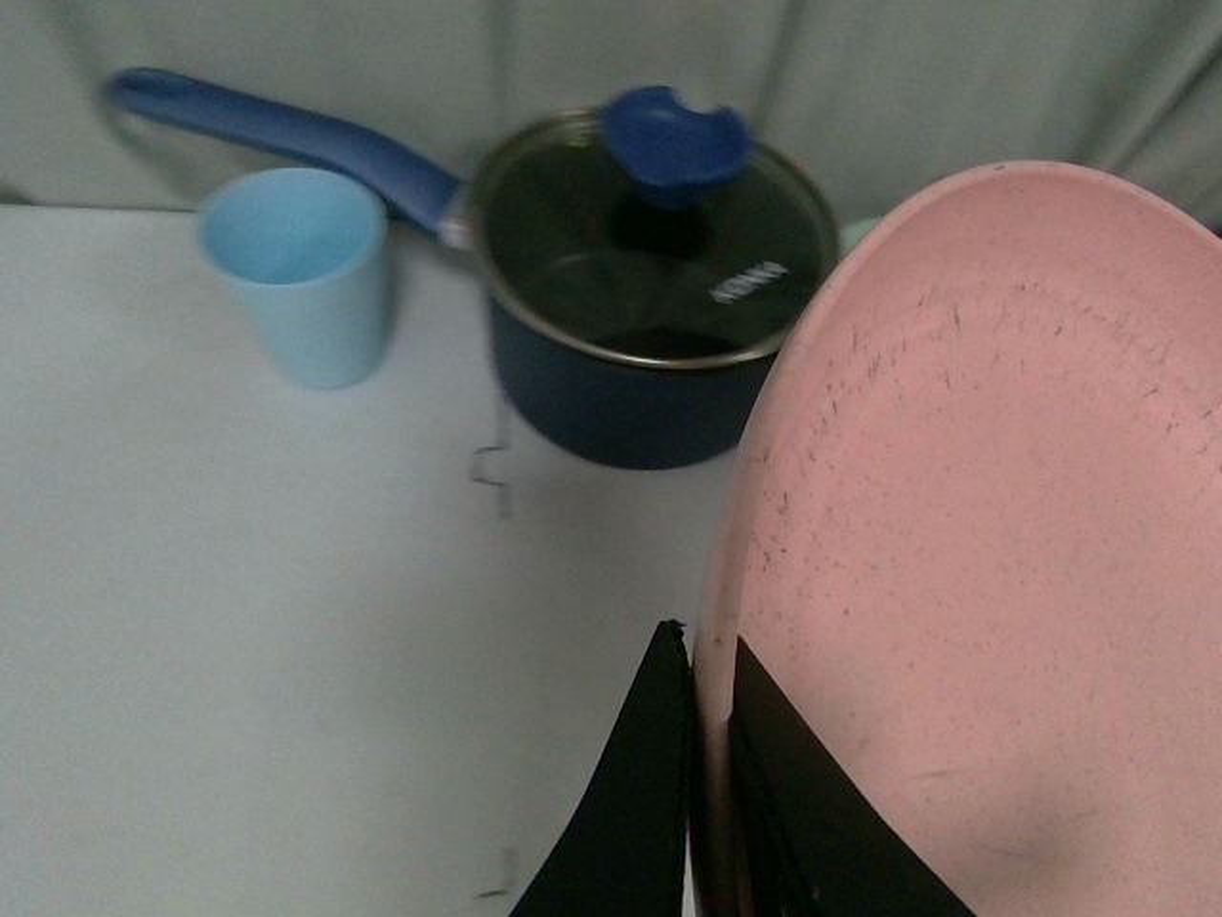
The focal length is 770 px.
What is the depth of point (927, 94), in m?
0.37
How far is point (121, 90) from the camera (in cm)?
34.2
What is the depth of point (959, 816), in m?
0.13
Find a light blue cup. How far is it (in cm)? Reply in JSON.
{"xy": [294, 237], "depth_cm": 36.0}
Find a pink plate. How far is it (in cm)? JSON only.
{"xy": [969, 549], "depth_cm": 14.1}
